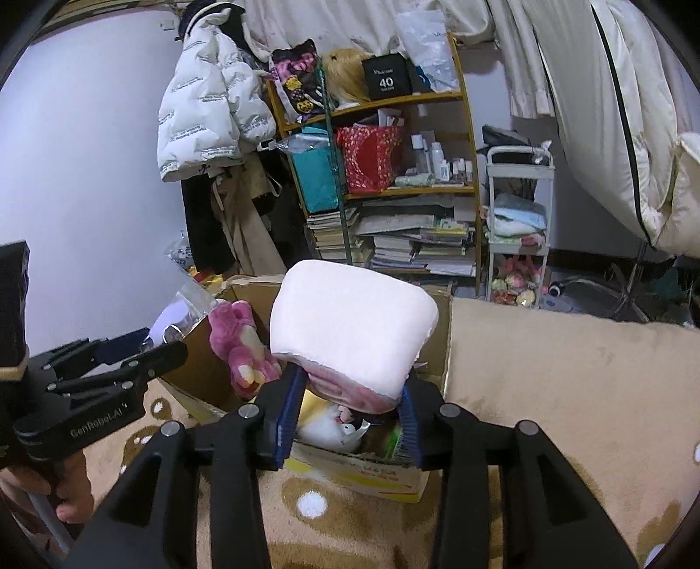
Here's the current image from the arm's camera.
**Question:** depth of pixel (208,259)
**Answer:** Around 1055 millimetres.

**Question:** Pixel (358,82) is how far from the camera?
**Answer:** 735 millimetres or so.

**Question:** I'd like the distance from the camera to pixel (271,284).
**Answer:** 274 millimetres, roughly.

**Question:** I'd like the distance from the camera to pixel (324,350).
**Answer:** Estimated at 102 millimetres.

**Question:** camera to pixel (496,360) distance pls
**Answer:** About 262 millimetres from the camera.

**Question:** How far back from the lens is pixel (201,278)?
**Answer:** Around 1121 millimetres.

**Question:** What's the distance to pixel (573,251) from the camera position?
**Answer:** Approximately 898 millimetres.

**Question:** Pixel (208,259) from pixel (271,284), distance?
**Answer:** Straight line: 951 millimetres.

